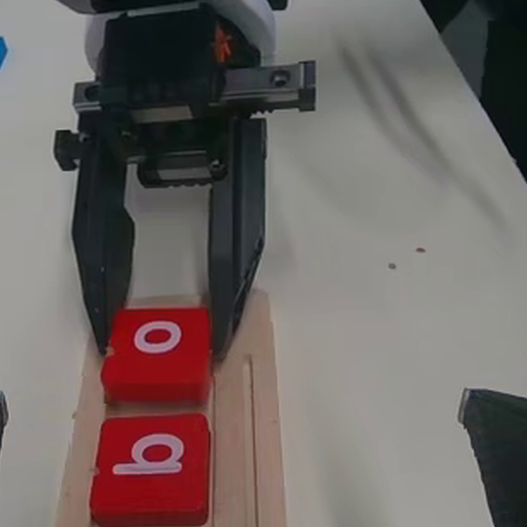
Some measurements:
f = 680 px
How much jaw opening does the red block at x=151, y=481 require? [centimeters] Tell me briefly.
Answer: Approximately 3.2 cm.
